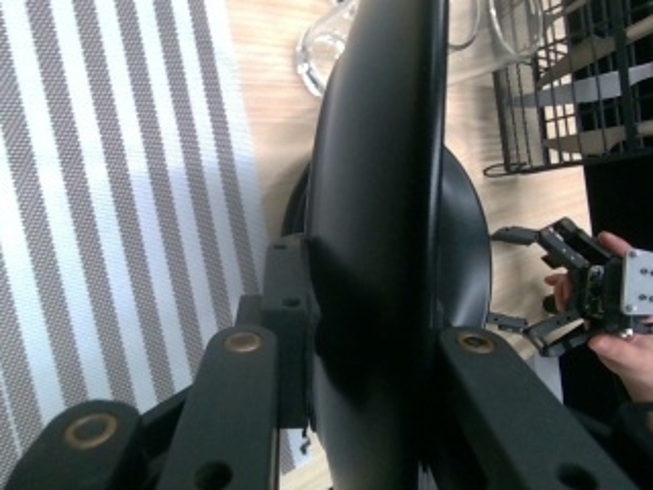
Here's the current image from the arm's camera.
[request] Taking depth into account, what's the distance between the mat at (9, 205) and the plate at (376, 184)? A rough figure will do. Write numbers in words.
[reply] twenty-one centimetres
[request] How far off is the plate at (376, 184) from whoever took this picture? A rough figure will do. Write numbers in words.
[reply] eight centimetres
[request] Find the depth of the mat at (9, 205). A rough figure will do. Write numbers in words.
[reply] twenty centimetres
[request] what is distance of pixel (92, 166) to the camera
A rough figure will do. Write numbers in words.
[reply] twenty-three centimetres
